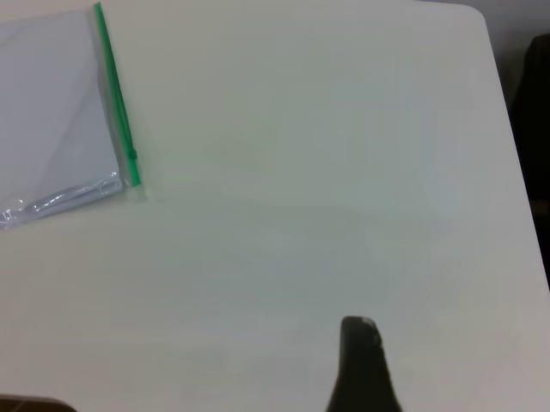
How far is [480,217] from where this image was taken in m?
0.544

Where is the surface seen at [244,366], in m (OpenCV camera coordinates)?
(-0.023, 0.137, 0.458)

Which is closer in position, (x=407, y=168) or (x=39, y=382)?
(x=39, y=382)

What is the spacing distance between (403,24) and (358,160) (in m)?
0.238

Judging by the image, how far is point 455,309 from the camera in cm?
49.2

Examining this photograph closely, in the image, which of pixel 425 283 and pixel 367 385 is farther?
pixel 425 283

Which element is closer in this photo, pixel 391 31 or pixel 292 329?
pixel 292 329

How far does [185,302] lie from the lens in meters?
0.487

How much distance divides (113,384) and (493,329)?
0.342 m

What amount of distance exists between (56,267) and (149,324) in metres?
0.110

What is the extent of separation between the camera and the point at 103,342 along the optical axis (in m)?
0.466

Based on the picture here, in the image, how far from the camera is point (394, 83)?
0.640 m

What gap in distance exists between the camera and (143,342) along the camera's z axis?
1.532 ft

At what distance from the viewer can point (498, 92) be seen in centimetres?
63.7

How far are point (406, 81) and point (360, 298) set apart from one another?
29.4 centimetres

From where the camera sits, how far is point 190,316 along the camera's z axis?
0.480 meters

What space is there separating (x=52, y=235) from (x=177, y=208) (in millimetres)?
123

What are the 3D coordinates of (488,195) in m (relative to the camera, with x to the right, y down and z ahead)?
(0.231, -0.016, 0.559)

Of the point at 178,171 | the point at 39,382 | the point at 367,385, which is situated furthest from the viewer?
the point at 178,171

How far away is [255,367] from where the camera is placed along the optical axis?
0.458 m

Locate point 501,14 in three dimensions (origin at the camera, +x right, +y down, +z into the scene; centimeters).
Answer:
(34.7, -29.5, 79.1)

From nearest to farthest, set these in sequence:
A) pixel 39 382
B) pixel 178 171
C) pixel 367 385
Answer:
pixel 367 385
pixel 39 382
pixel 178 171

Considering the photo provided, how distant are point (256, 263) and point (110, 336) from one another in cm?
14.8
